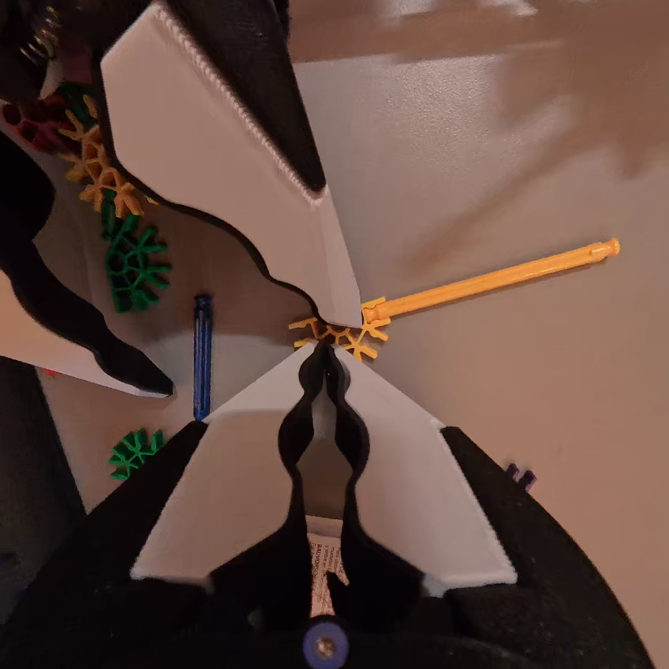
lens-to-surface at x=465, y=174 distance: 6 inches
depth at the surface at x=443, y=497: 3 inches
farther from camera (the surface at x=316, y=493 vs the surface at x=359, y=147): the surface at x=316, y=493
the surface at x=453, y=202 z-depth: 6 inches
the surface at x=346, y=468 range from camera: 7 inches
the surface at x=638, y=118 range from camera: 5 inches
